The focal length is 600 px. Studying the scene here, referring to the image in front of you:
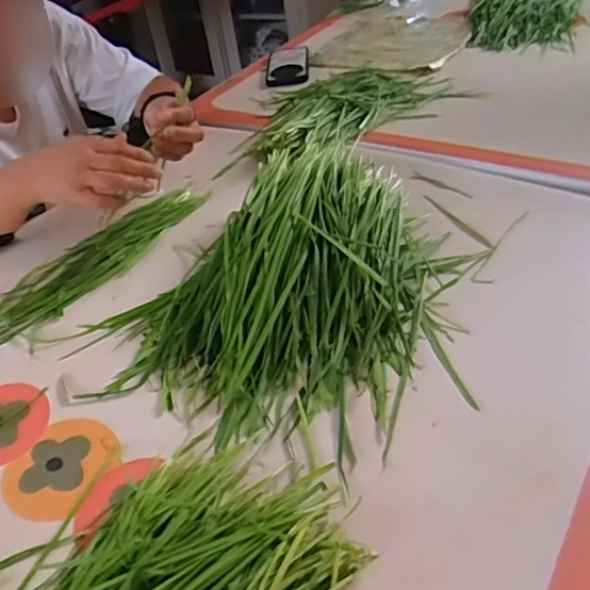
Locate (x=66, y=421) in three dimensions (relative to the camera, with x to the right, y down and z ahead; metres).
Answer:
(-0.205, 0.113, 0.540)

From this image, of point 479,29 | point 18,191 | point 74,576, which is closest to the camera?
point 74,576

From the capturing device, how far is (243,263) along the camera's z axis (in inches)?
23.40

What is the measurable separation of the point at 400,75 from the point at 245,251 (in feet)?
1.905

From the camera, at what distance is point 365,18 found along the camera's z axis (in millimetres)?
1265

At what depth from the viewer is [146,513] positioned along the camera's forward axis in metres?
0.431

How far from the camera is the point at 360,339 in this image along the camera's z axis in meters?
0.562

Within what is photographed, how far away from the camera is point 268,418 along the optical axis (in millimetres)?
516

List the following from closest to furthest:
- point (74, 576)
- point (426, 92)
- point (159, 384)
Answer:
1. point (74, 576)
2. point (159, 384)
3. point (426, 92)

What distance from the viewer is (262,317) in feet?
1.835

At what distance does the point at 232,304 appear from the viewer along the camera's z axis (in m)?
0.577

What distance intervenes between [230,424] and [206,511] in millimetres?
94

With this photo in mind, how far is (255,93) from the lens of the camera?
3.418ft

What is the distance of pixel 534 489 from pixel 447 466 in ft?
0.212

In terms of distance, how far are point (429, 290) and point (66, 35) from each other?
72.1 cm

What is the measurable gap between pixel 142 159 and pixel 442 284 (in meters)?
0.358

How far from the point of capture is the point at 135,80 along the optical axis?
99.6 centimetres

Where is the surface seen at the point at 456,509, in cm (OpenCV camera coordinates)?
(11.7, 15.5, 43.6)

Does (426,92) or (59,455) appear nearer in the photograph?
(59,455)

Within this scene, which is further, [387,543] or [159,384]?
[159,384]

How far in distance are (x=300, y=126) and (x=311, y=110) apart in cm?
4.5

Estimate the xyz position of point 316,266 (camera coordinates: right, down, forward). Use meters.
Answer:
(0.021, -0.028, 0.591)
